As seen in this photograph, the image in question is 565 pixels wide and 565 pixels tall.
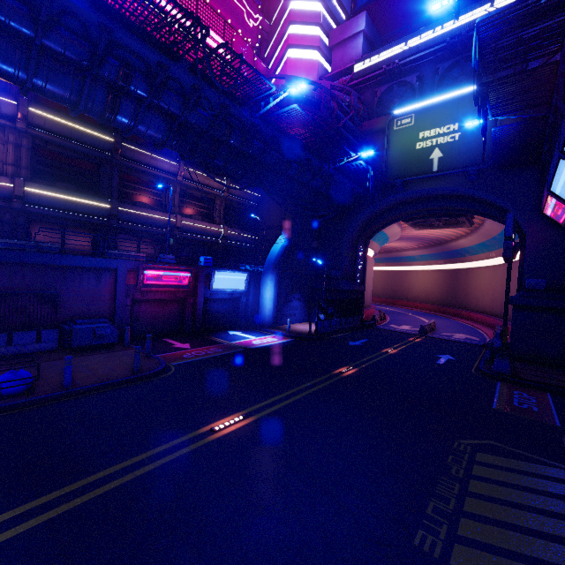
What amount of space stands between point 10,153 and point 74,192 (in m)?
3.53

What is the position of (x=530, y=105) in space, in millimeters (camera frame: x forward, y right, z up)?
(12523, 10978, 7847)

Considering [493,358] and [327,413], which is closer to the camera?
[327,413]

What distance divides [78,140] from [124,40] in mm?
12245

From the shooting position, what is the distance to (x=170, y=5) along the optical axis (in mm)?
21906

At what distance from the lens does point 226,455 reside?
6.86 m

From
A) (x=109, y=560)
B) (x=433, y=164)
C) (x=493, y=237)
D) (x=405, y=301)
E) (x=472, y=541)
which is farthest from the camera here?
(x=405, y=301)

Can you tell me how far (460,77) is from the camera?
2292cm

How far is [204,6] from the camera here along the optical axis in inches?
949

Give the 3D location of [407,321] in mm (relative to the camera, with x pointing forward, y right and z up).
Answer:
(35031, 15490, -4872)

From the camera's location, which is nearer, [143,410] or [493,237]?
[143,410]

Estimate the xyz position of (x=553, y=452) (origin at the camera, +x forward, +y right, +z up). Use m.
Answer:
(7.94, 7.63, -4.78)

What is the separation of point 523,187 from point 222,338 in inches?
881

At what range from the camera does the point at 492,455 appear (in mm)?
7578

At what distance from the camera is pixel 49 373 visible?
35.2ft

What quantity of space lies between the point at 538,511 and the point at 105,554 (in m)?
8.04

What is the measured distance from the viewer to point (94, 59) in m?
9.50

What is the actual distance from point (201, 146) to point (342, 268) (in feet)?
54.8

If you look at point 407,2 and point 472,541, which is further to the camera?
point 407,2

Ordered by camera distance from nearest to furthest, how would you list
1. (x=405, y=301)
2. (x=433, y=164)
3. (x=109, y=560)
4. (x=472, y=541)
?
(x=109, y=560), (x=472, y=541), (x=433, y=164), (x=405, y=301)

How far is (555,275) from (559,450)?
14.1 metres

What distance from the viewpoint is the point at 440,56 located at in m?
23.9

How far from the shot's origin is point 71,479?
5.78 metres
